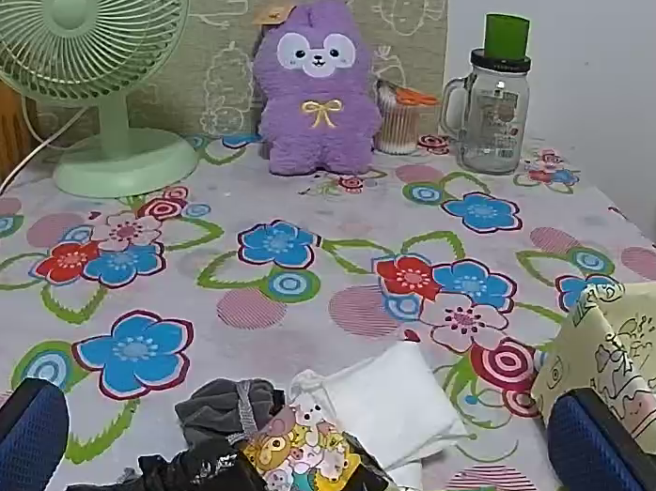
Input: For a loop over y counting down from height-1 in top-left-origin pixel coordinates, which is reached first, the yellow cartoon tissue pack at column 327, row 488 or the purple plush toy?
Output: The yellow cartoon tissue pack
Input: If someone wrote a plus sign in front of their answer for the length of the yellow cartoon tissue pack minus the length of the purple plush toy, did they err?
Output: Yes
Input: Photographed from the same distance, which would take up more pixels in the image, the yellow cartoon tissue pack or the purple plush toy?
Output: The purple plush toy
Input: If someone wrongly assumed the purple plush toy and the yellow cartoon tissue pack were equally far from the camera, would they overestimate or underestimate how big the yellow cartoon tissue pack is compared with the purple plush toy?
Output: Overestimate
